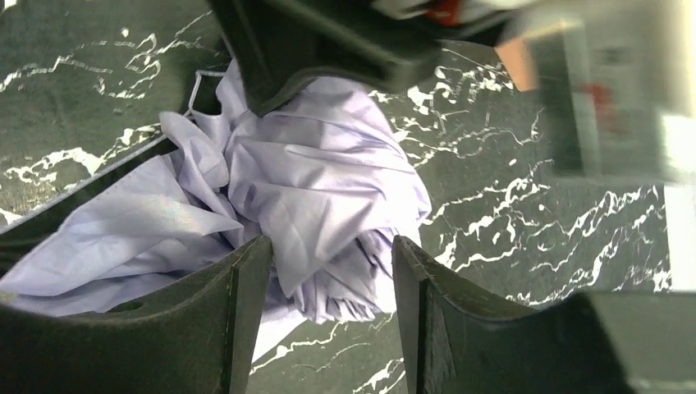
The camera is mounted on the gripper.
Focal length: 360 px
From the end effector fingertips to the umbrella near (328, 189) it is 0.022 m.
